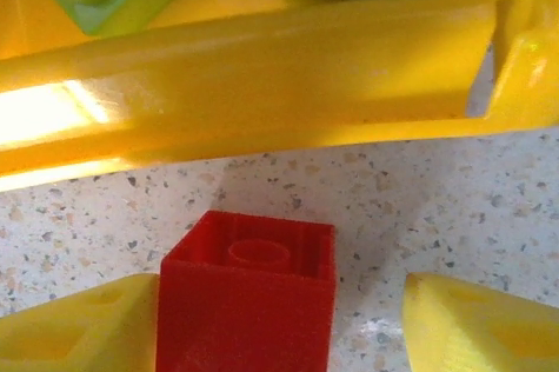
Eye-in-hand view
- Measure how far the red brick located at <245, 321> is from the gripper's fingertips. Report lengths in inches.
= 0.6
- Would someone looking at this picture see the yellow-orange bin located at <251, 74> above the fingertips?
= yes
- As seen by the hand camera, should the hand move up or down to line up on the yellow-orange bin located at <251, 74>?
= up
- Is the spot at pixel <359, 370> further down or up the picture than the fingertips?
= down
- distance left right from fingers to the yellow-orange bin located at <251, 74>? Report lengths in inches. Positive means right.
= -0.2
